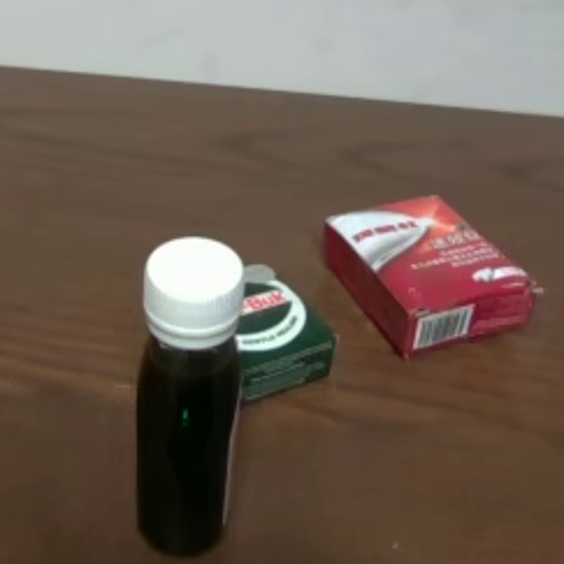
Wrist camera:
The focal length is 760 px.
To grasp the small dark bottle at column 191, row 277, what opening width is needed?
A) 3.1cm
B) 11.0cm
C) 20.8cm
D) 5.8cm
A
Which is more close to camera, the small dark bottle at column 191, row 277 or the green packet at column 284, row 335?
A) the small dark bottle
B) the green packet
A
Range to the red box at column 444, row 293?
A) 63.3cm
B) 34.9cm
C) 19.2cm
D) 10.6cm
B
